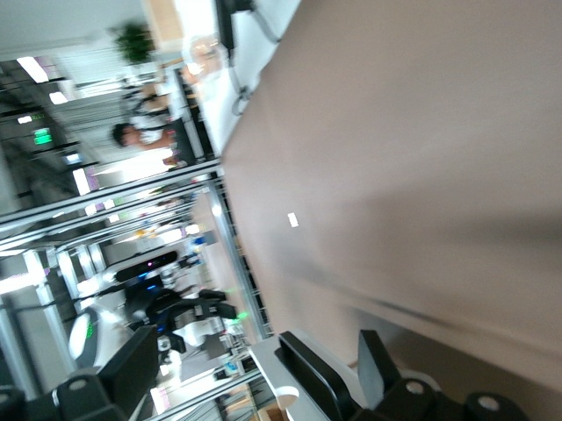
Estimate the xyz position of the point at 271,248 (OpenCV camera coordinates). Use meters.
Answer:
(-0.031, 0.101, 0.938)

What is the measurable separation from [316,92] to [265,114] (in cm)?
22.1

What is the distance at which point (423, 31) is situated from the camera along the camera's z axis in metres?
0.272

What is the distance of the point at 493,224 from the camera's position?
10.52 inches

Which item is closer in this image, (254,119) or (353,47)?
(353,47)

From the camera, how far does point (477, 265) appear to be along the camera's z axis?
0.972ft

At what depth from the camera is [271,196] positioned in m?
0.793

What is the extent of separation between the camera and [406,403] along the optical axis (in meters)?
0.097

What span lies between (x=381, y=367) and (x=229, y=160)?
3.332 ft

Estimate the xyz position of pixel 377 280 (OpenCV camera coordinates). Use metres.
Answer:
(0.129, 0.094, 0.465)

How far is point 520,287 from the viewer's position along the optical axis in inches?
10.36

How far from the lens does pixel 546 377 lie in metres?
0.266

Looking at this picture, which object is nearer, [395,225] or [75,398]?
[75,398]

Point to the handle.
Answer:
(316, 381)

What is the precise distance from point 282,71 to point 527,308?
1.462 ft

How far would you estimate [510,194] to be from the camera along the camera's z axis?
246 mm

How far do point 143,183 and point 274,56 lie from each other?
858mm

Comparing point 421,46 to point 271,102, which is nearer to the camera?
point 421,46
